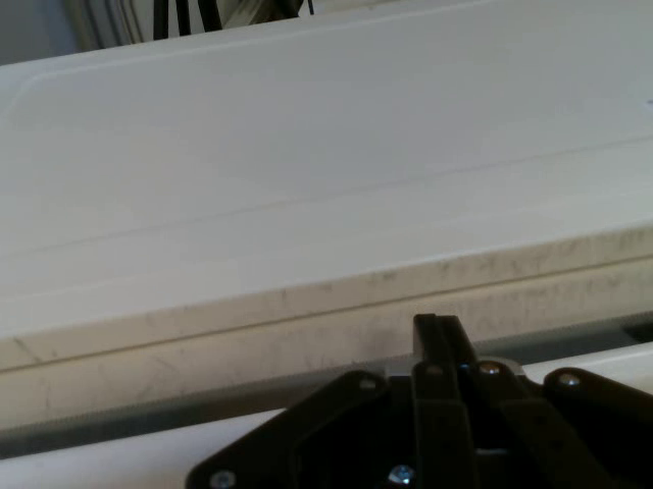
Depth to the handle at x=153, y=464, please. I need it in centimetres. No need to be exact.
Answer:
20
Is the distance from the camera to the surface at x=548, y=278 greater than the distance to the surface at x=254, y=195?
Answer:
no
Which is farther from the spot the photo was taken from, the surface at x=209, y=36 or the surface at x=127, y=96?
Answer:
surface at x=209, y=36
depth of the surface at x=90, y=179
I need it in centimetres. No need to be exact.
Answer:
31
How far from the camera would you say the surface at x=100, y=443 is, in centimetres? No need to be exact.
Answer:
21
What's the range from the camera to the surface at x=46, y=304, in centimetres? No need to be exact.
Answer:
24
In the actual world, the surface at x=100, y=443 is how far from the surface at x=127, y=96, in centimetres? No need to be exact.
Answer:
25
